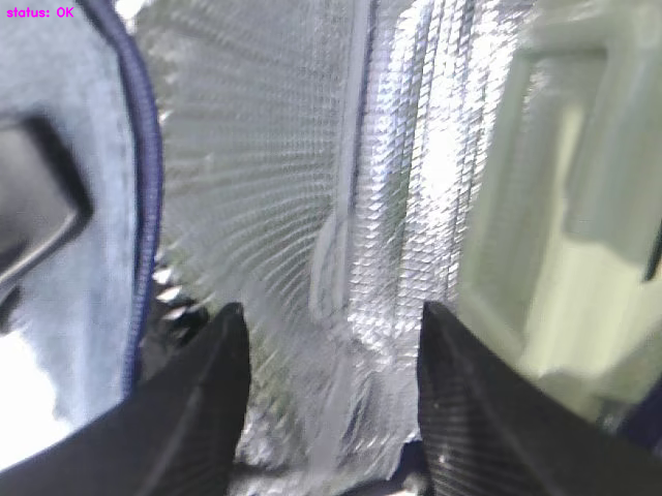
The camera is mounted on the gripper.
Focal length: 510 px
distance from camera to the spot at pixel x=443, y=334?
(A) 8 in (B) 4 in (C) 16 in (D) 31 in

B

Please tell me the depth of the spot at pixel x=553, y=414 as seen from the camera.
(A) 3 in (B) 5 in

A

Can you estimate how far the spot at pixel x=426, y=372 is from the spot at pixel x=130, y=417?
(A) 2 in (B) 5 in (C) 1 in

A

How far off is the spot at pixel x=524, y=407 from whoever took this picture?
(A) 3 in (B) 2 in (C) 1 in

A

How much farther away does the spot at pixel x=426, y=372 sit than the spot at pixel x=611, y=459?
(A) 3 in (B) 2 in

B

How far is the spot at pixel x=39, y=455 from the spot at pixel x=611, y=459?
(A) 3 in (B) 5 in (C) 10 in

A

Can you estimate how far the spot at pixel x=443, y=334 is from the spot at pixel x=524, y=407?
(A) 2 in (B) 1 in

B

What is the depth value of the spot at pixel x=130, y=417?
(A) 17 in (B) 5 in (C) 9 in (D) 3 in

D

